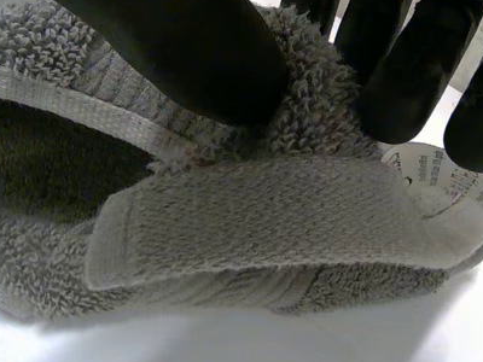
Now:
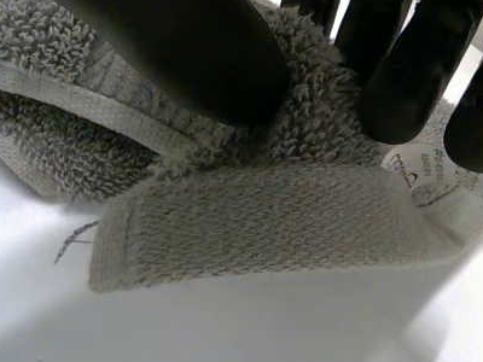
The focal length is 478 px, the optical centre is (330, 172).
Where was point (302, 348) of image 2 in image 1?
out of view
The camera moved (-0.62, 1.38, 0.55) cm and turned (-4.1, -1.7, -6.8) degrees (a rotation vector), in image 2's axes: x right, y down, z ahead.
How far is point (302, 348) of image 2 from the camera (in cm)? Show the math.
In image 1: out of view, so can't triangulate
Depth ≈ 14.0 cm
